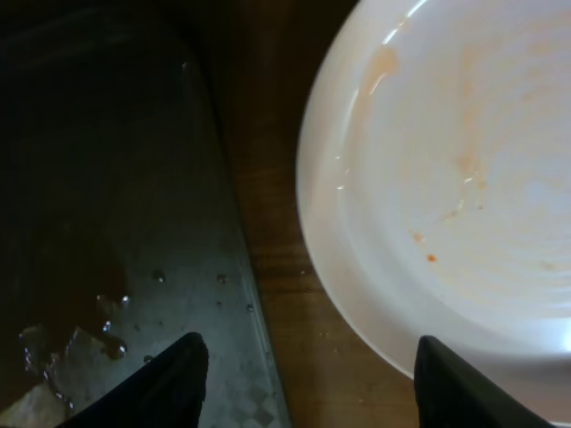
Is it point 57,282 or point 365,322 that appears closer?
point 365,322

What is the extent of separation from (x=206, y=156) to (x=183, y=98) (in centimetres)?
3.0

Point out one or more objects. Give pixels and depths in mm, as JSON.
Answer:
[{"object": "plate", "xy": [514, 168], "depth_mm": 140}]

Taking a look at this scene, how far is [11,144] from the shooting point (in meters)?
0.24

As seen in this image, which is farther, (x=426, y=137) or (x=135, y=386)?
(x=426, y=137)

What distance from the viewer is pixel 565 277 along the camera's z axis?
14.7cm

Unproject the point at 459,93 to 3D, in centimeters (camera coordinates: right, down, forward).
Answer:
(6.4, -4.4, 13.7)

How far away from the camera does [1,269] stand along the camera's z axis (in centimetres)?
28.6

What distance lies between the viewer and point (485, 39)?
0.13 metres

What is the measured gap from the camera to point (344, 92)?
0.14m

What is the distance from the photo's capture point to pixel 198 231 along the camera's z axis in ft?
0.70

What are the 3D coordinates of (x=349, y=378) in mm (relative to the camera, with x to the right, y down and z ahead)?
(35, 91, 210)

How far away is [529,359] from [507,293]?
33 mm

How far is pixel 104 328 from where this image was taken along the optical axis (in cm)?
26.7

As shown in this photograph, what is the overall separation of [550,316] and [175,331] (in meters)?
0.20

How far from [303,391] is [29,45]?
0.803 feet

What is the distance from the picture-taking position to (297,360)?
0.22 metres

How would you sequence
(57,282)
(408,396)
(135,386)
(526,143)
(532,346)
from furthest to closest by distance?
1. (57,282)
2. (408,396)
3. (532,346)
4. (526,143)
5. (135,386)
